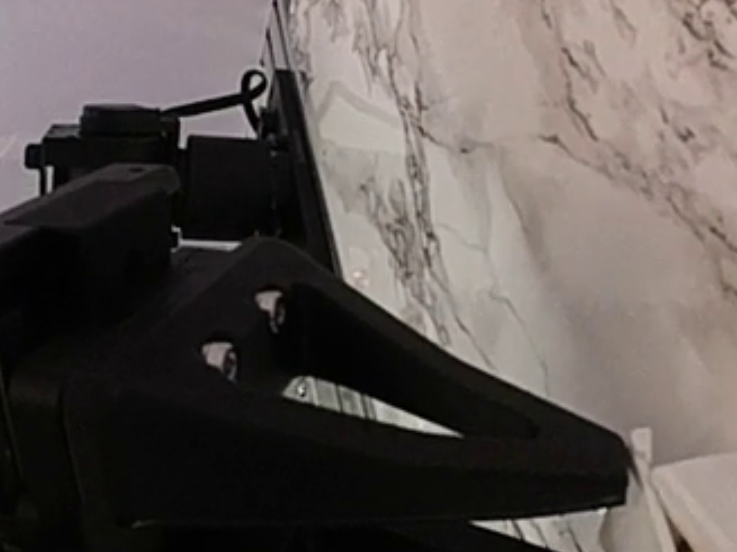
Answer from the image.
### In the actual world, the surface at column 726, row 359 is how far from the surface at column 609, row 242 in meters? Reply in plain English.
Close to 0.043 m.

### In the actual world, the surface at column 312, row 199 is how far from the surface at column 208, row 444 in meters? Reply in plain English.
Close to 0.320 m.

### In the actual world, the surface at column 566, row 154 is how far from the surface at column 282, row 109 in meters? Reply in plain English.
Close to 0.322 m.

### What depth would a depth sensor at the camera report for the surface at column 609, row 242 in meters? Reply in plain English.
That's 0.160 m.

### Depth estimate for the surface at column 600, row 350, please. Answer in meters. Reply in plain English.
0.161 m.

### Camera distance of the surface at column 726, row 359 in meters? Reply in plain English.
Close to 0.124 m.

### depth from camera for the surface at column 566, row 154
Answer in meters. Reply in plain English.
Somewhere near 0.179 m.

